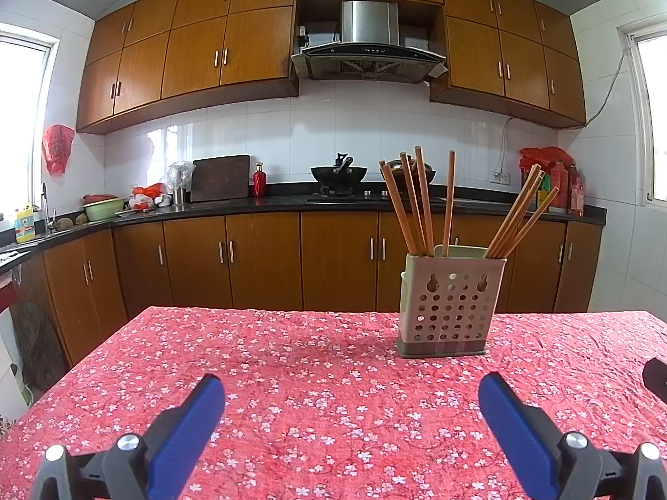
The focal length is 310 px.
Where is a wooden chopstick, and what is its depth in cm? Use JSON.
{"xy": [383, 167], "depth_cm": 28.9}
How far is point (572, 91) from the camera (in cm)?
138.4
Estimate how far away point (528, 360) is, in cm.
38.7
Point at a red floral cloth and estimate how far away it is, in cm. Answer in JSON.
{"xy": [352, 477], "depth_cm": 22.3}
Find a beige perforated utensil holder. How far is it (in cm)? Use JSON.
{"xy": [450, 296], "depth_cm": 37.8}
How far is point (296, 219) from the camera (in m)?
1.419
